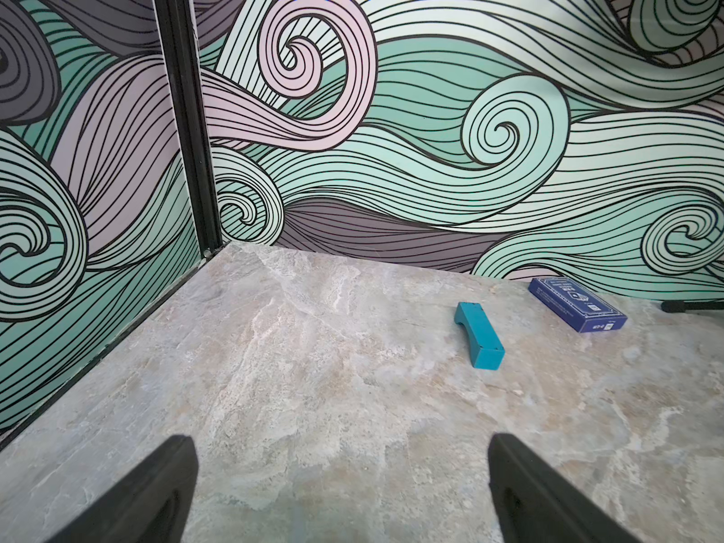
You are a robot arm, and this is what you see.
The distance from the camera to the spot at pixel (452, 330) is 35.8 centimetres.
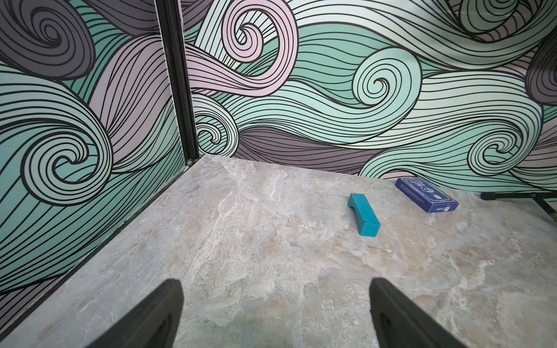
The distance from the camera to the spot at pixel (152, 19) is 36.0 centimetres.
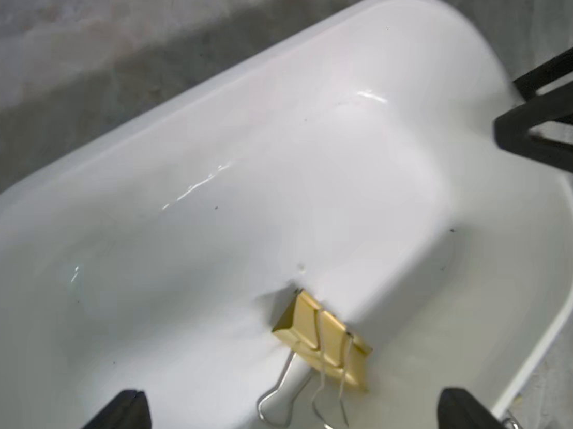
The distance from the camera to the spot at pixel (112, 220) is 16.1 centimetres.
